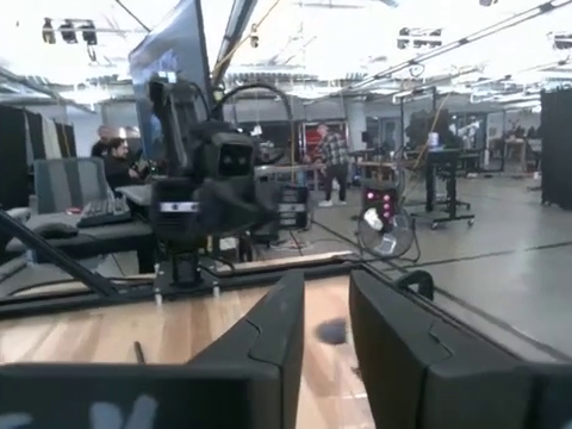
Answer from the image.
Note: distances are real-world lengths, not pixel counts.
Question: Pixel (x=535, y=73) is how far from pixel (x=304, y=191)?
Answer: They're about 586.7 centimetres apart.

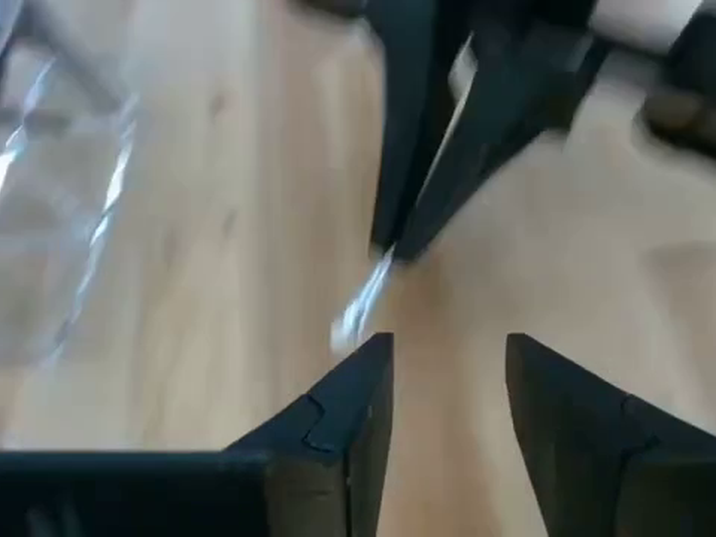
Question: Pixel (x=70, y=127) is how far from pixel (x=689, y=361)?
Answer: They're about 31.1 centimetres apart.

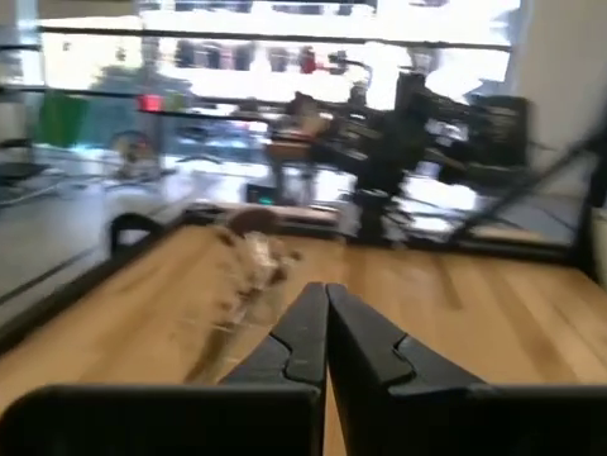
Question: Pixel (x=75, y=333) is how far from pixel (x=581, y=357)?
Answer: They're about 56.6 centimetres apart.

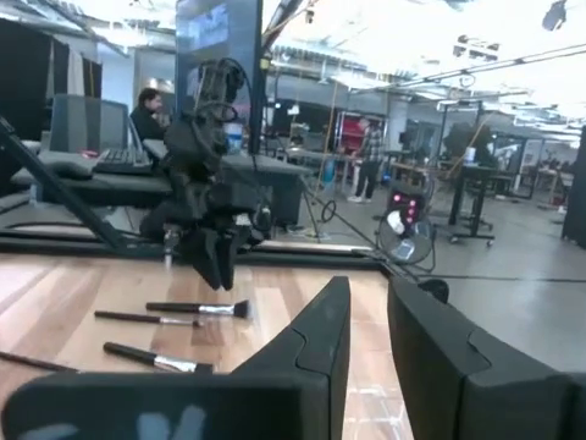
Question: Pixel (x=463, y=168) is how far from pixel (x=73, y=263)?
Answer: They're about 479.1 centimetres apart.

